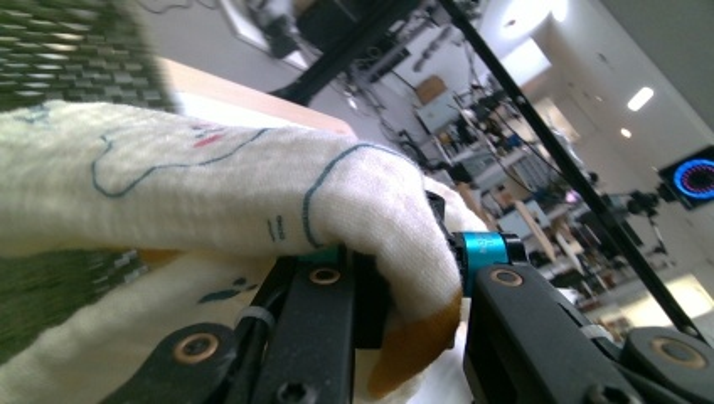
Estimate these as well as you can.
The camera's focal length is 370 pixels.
- Could you tell me how far apart the spot at pixel 96,275 and the spot at pixel 681,386 really are in meters? A rough figure will do.
- 0.27 m
- checking depth order, the spot at pixel 248,27 or the spot at pixel 681,386 nearer the camera?
- The spot at pixel 681,386
- When you look at this photo, can you tell me which of the two, the spot at pixel 371,255 or the spot at pixel 384,53, is positioned farther away from the camera that took it?
- The spot at pixel 384,53
- How far from the camera would you say the spot at pixel 96,275 is in meters? A rough figure will do.
- 0.23 m
- Judging from the image, how far is the spot at pixel 236,339 from the spot at pixel 371,255 in meters? A rough figure will do.
- 0.03 m
